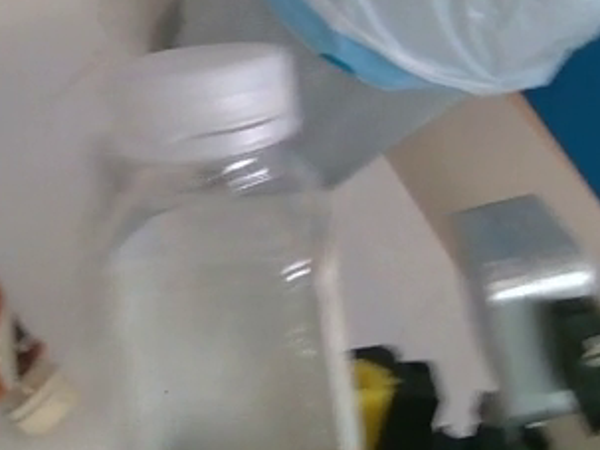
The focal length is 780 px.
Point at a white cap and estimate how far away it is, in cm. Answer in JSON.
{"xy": [206, 102], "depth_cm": 16.3}
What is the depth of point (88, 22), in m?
0.605
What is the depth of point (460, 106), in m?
0.743
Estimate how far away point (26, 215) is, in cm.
46.9
